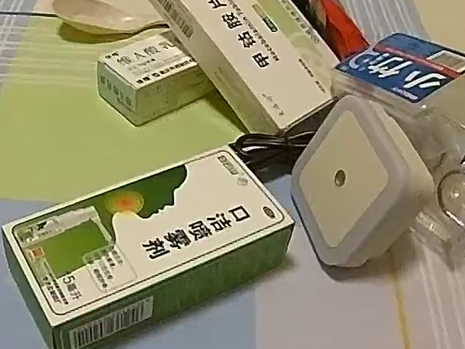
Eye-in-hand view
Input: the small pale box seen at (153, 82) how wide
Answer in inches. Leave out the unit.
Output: 2.1
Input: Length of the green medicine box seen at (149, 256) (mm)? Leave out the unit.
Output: 115
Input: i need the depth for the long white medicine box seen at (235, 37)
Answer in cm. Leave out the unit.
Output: 33.2
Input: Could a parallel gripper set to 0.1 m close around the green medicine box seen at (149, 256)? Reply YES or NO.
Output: YES
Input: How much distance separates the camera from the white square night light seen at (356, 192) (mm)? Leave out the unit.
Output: 269
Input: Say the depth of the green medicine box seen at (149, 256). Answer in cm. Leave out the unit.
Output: 25.1
